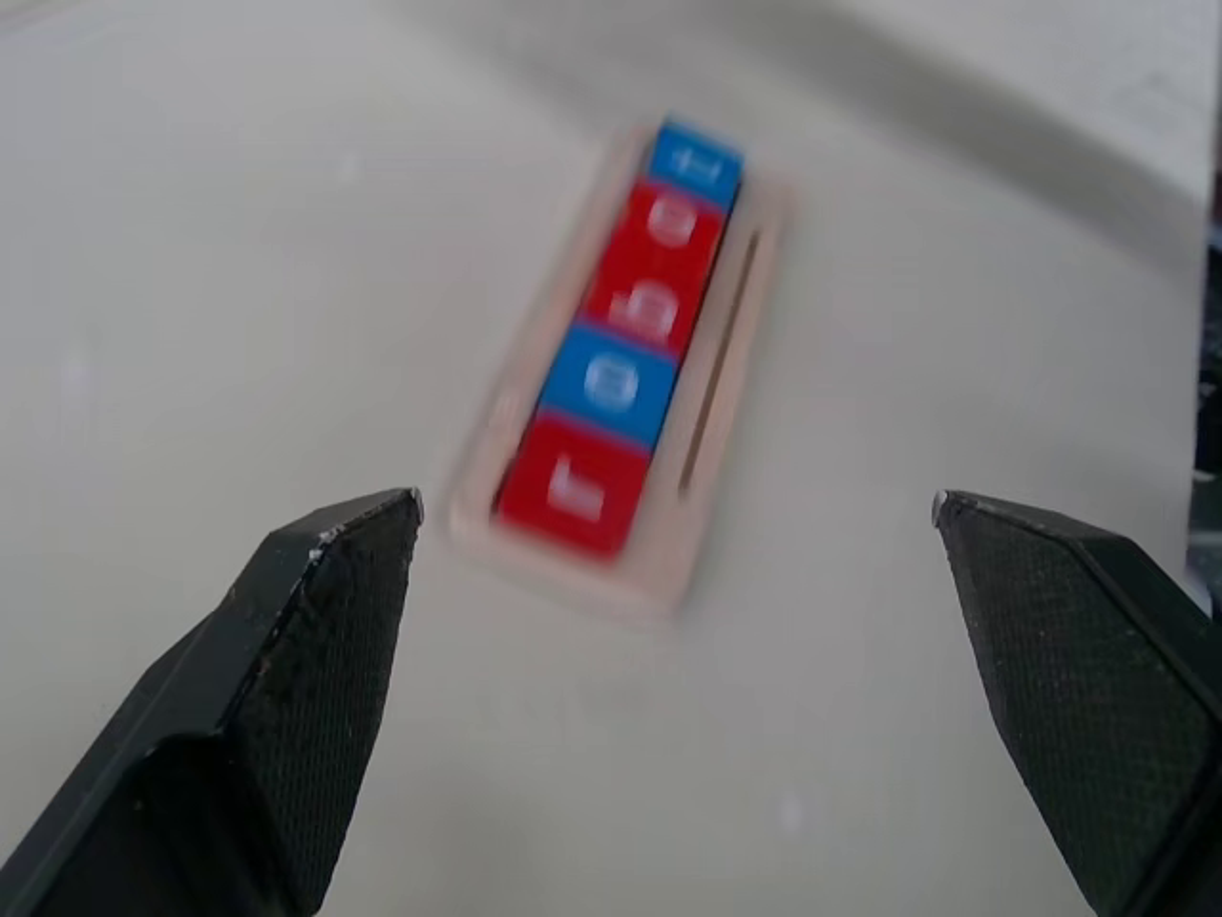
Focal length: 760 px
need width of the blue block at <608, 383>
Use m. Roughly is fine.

Close to 0.03 m.

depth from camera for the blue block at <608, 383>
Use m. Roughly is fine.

Its depth is about 0.19 m.

